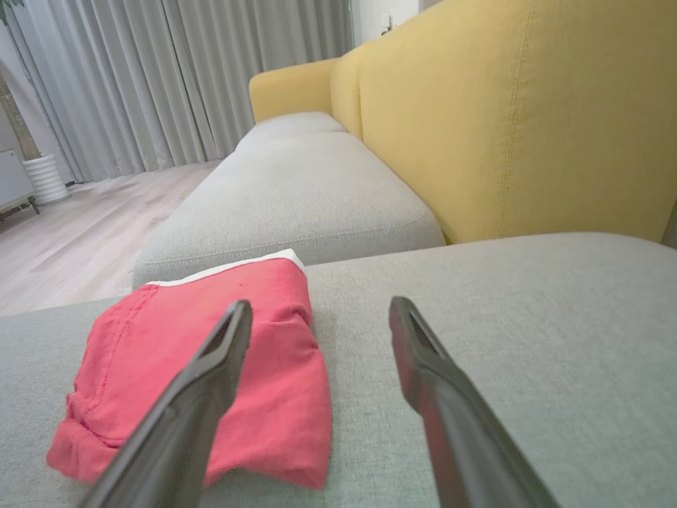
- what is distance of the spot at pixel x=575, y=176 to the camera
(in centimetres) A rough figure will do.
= 49
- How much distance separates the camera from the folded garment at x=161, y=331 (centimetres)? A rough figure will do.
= 22
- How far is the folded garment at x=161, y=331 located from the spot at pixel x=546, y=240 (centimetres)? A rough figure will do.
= 41
